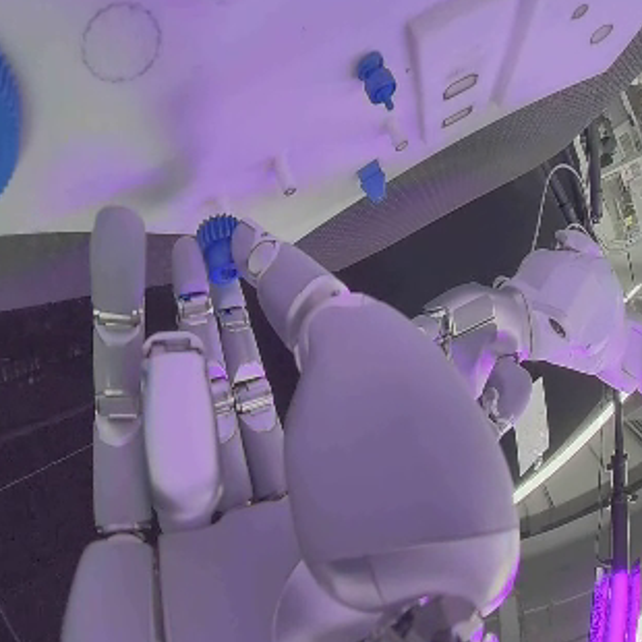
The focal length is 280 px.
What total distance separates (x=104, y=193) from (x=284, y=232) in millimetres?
198

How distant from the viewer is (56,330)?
485mm

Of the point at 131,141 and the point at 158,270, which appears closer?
the point at 131,141

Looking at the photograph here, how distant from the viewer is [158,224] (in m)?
0.150

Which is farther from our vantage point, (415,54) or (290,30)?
(415,54)

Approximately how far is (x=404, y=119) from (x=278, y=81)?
10.7 centimetres

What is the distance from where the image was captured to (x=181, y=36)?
63 millimetres

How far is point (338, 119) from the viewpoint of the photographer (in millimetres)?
145

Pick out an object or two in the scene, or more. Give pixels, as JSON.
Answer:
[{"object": "small blue gear", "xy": [216, 237]}]

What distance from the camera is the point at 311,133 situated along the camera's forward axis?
0.148m

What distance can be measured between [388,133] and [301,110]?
0.085m

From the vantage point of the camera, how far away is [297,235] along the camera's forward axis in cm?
31.2

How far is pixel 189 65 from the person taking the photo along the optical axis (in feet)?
0.242

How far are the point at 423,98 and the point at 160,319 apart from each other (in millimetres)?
739

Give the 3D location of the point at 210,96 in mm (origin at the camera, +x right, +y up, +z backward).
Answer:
(-42, 72, -91)

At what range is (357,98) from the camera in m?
0.134

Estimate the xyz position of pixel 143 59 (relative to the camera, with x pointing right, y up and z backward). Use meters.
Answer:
(-0.054, 0.067, -0.062)

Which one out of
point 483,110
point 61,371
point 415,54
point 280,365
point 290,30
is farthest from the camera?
point 280,365
